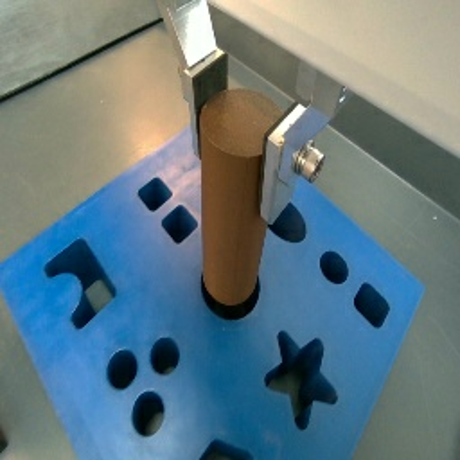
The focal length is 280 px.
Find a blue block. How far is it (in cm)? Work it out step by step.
Location: (108, 306)
Opposite edges: (27, 246), (375, 401)
Span in pixels = sqrt((375 - 27)^2 + (401 - 246)^2) = 381 px
Actual span ≈ 25.4 cm
Distance from the camera = focal length * actual span / span in pixels = 280 * 25.4 / 381 = 18.7 cm
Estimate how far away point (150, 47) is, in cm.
43.8
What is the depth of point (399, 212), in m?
0.319
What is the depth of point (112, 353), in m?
0.176
